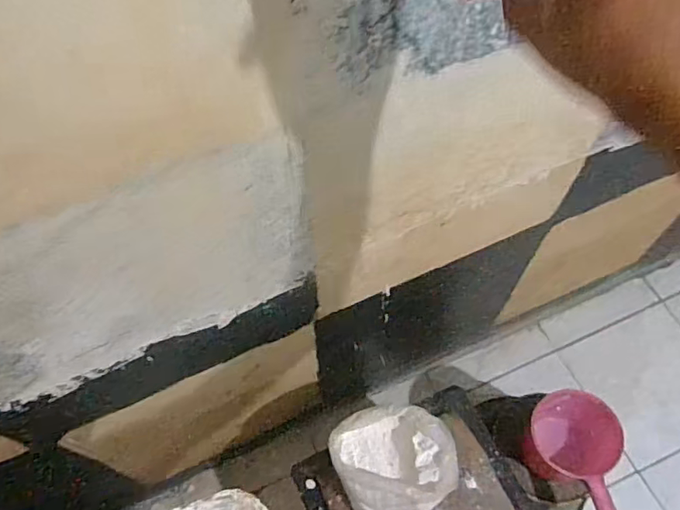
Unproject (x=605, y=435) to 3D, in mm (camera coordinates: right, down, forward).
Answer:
(410, 282, 868)

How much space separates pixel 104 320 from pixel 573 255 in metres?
1.12

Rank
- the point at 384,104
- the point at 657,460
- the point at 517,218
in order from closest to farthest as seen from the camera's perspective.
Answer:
the point at 384,104 → the point at 517,218 → the point at 657,460

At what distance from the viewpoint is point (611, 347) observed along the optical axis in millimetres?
1319

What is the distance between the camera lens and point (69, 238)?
439mm

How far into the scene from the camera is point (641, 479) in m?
1.18

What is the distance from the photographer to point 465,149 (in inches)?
23.70

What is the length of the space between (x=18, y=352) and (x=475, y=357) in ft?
3.31

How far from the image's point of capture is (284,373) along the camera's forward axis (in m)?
0.95

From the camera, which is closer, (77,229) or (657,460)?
(77,229)

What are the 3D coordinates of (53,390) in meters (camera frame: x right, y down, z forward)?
(-0.310, 0.148, 0.600)

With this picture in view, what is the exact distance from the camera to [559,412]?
2.913 feet

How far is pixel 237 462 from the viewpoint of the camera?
1147 mm

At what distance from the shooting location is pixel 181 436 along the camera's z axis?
903 millimetres

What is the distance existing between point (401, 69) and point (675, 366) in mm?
1125

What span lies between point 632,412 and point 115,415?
1097mm

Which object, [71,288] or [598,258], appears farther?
[598,258]

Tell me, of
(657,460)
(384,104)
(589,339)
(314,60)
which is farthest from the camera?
(589,339)

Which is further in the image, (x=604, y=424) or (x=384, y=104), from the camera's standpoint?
(x=604, y=424)

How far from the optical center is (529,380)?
4.177 feet

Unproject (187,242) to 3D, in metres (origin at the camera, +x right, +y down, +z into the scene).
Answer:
(-0.138, -0.009, 0.510)

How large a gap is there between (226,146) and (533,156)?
15.77 inches

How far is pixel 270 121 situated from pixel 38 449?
1.781 ft
